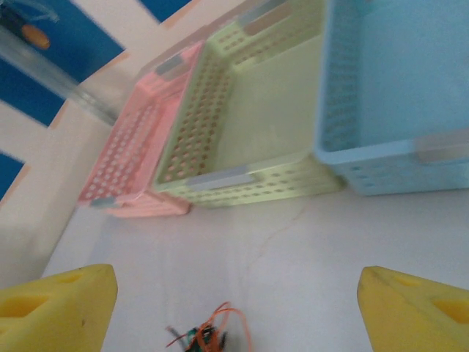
Horizontally, relative to the pale green basket at (238, 148), is the light blue basket at (393, 120) left or right in the picture?
Answer:
right
Quick one: is the light blue basket at (393, 120) farther from the lens than the pale green basket at (238, 148), or closer?
Answer:
closer
